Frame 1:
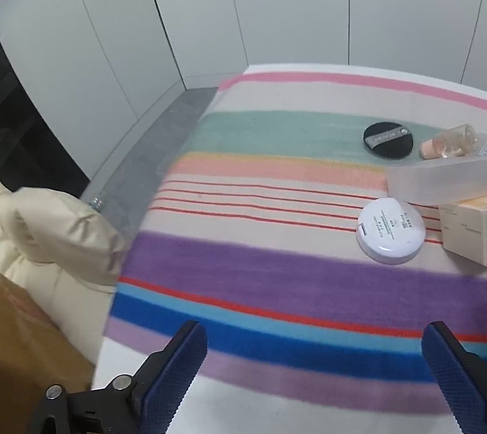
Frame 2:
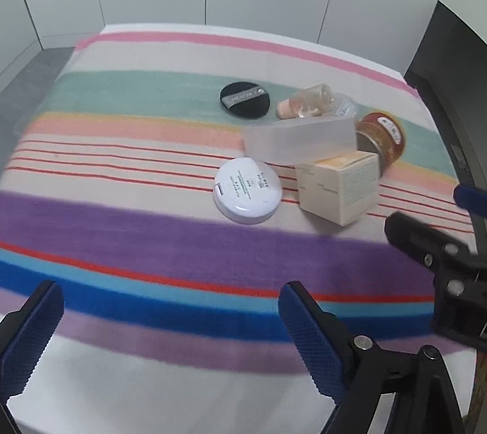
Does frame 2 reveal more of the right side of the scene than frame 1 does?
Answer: Yes.
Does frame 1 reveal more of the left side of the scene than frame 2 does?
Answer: Yes.
